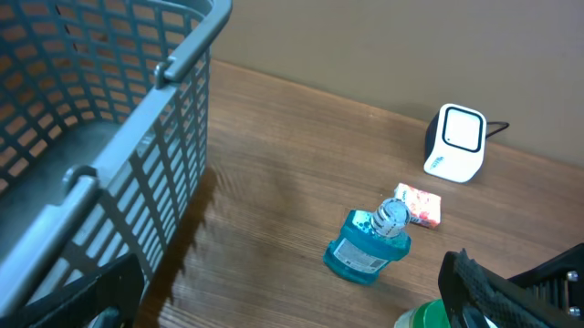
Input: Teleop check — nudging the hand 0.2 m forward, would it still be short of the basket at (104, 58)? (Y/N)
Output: Y
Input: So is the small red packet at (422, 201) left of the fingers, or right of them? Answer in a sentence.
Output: The small red packet at (422, 201) is positioned to the gripper's right.
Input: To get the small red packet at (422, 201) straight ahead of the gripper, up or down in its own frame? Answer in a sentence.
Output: To aim directly at the small red packet at (422, 201), the end effector must shift, in its own frame, down.
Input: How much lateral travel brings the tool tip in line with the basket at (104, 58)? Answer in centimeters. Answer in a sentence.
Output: Compared with the fingertips, the basket at (104, 58) sits off to the side by 25.5 cm left.
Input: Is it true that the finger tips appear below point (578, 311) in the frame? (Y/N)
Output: N.
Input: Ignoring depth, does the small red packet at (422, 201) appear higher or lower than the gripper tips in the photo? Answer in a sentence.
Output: In the photo, the small red packet at (422, 201) appears higher than the gripper tips.
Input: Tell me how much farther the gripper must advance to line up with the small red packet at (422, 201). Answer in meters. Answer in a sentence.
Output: Along where the gripper points, the separation between its tips and the small red packet at (422, 201) is 0.339 m.
